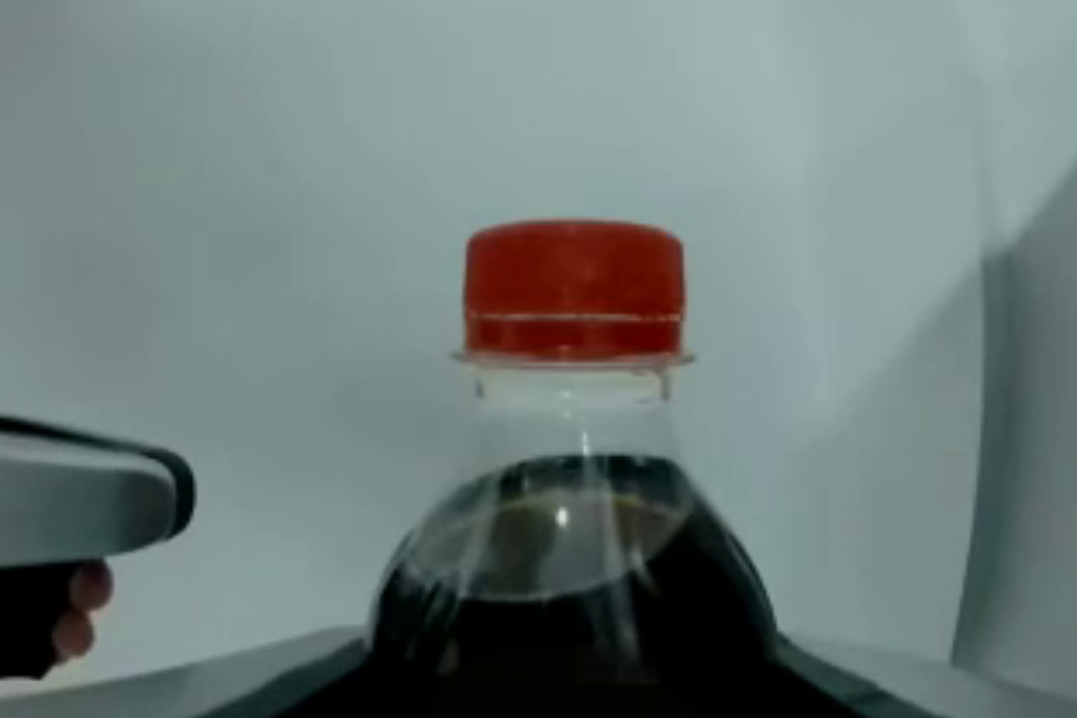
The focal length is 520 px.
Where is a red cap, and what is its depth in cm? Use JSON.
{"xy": [574, 288], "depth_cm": 7.7}
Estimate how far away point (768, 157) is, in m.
0.396
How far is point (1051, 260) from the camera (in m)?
0.306
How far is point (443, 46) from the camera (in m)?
0.261
